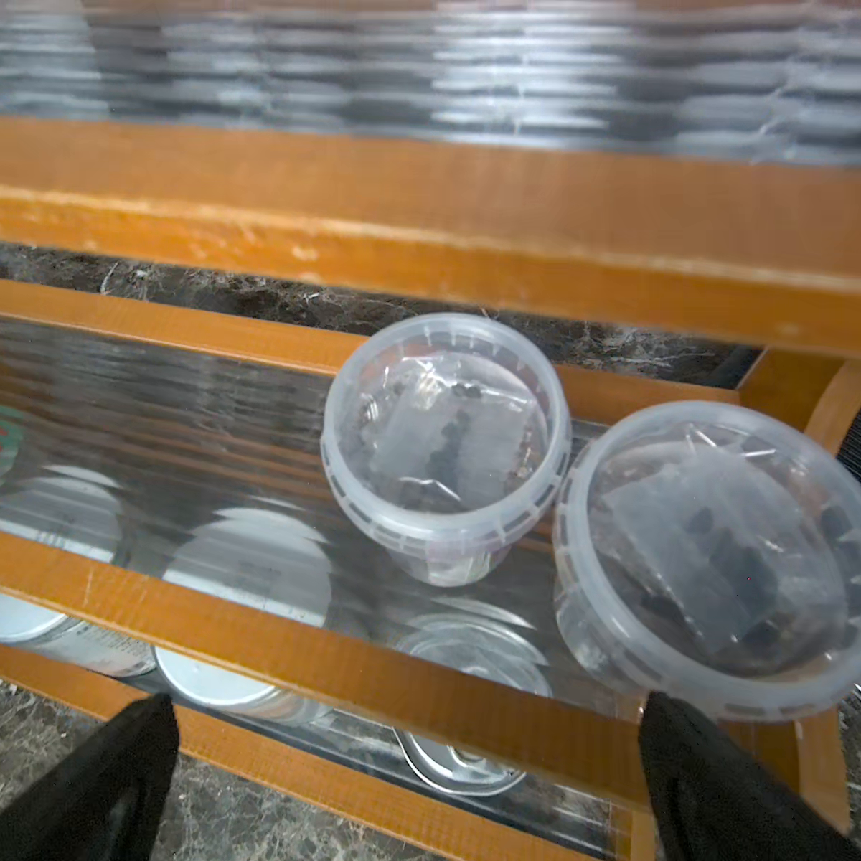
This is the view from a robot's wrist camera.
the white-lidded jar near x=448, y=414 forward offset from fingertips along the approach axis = 6.5 cm
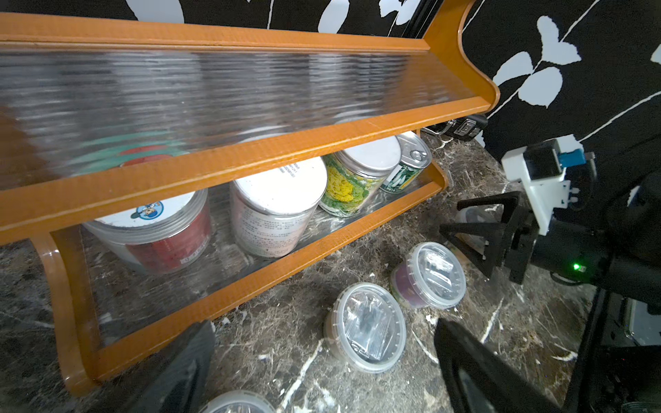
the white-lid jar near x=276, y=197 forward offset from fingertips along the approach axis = 10.2 cm
